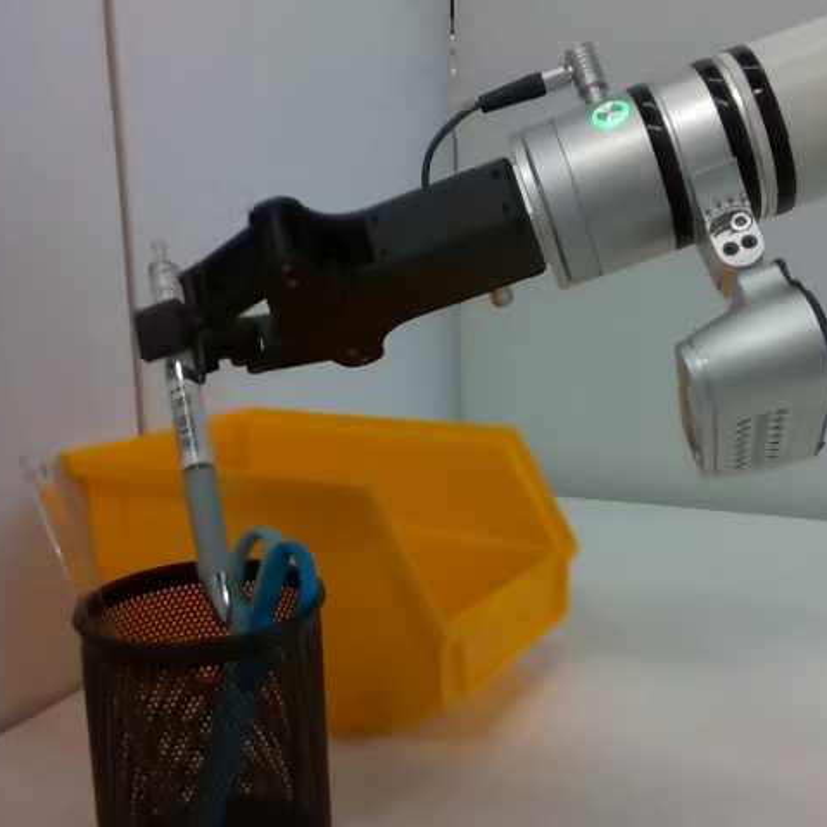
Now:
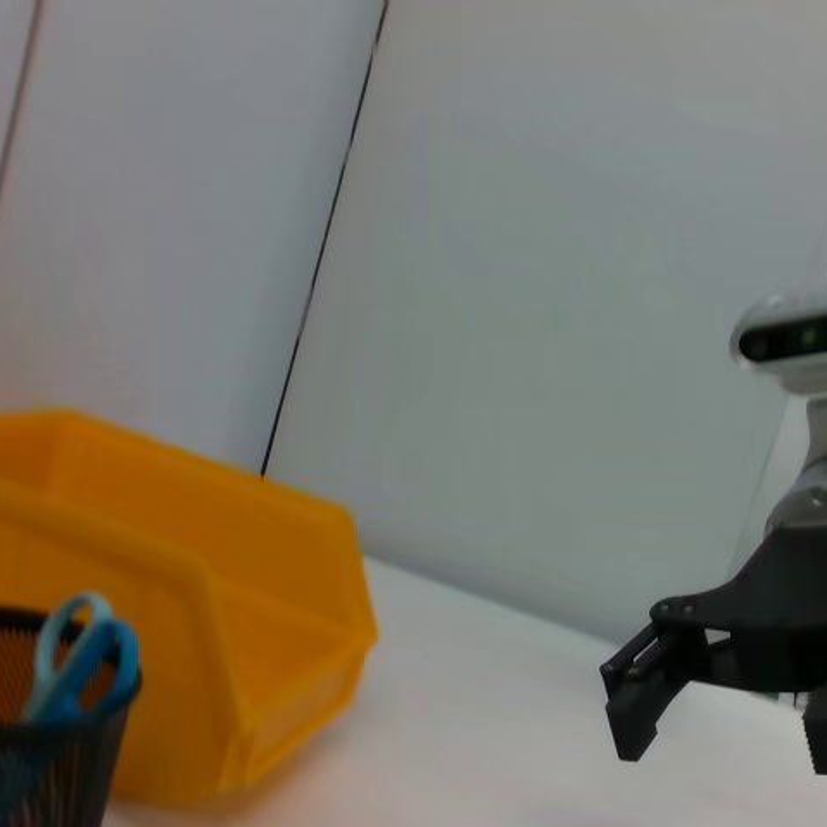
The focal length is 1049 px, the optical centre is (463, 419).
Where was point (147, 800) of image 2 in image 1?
[385, 729]
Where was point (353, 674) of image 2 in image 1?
[561, 585]
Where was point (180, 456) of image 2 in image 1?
[352, 422]
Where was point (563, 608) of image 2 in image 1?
[789, 504]
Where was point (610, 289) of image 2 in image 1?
hidden
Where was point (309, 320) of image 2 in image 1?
hidden
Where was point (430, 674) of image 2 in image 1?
[654, 585]
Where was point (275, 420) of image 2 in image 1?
[457, 392]
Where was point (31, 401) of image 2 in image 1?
[213, 406]
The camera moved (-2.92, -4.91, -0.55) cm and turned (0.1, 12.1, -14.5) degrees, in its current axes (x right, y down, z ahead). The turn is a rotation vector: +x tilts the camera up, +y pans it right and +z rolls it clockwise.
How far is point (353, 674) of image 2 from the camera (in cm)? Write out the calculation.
In image 1: (561, 585)
Lens distortion: small
Without the rotation = (561, 585) rotated by (-0.1, -12.1, 14.5) degrees = (296, 579)
Parallax in y = 579 − 674 = -95 px
Pixels from centre = 579 − 419 = 160 px
Depth = (focal length × move down − pixels from centre × move ahead) / parallax = (1049 × (-4.91) − 160 × (-0.55)) / (-95) = (-5150.59 − (-88)) / (-95) = -5062.59 / (-95) = 53.3 cm
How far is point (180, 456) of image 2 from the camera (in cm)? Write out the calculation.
In image 1: (352, 422)
Lens distortion: small
Without the rotation = (352, 422) rotated by (-0.1, -12.1, 14.5) degrees = (125, 366)
Parallax in y = 366 − 456 = -90 px
Pixels from centre = 366 − 419 = -53 px
Depth = (focal length × move down − pixels from centre × move ahead) / parallax = (1049 × (-4.91) − (-53) × (-0.55)) / (-90) = (-5150.59 − 29.15) / (-90) = -5179.74 / (-90) = 57.6 cm
